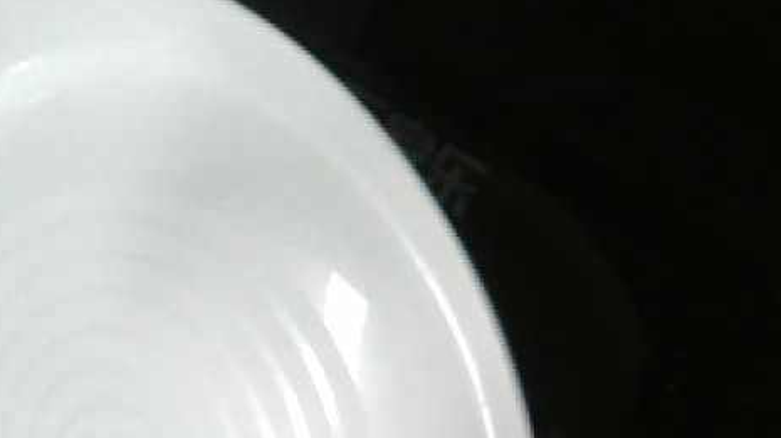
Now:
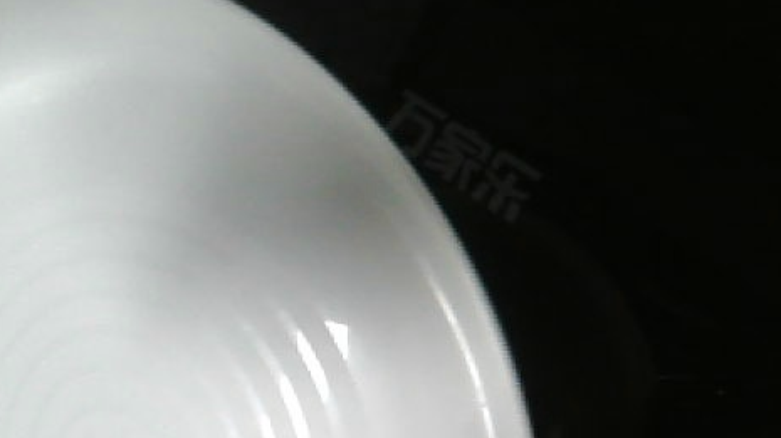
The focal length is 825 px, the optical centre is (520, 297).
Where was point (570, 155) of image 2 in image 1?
[519, 147]
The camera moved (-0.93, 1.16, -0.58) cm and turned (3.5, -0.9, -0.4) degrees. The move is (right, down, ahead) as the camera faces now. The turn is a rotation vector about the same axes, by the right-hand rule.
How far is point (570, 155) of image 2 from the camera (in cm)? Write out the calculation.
In image 1: (519, 147)
Lens distortion: small
Corrected for the turn = (519, 147) rotated by (-3.5, 0.9, 0.4) degrees = (533, 199)
Disparity in y = 199 - 155 = 44 px
Pixels from centre = 199 - 297 = -98 px
Depth = (focal length × move down - pixels from centre × move ahead) / disparity = (825 × 1.16 - (-98) × (-0.58)) / 44 = (957 - 56.84) / 44 = 900.16 / 44 = 20.5 cm
